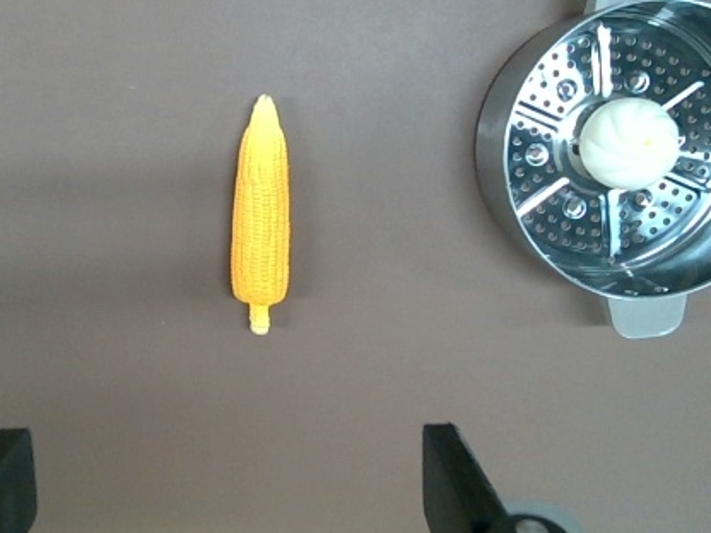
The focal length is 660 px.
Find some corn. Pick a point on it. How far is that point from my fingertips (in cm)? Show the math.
Where the fingertips would meet: pixel (230, 436), depth ≈ 16.4 cm
Corn: pixel (260, 210), depth ≈ 54.5 cm
Forward = object depth − fingertip depth = 54.5 − 16.4 = 38.1 cm
Right of the fingertips ≈ 0.0 cm
Down from the fingertips ≈ -4.7 cm
Straight-line distance = √(forward² + right² + down²) = √(38.1² + 0.0² + (-4.7)²) = 38.4 cm
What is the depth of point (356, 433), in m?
0.618
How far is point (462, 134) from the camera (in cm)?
57.4
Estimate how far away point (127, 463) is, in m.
0.624
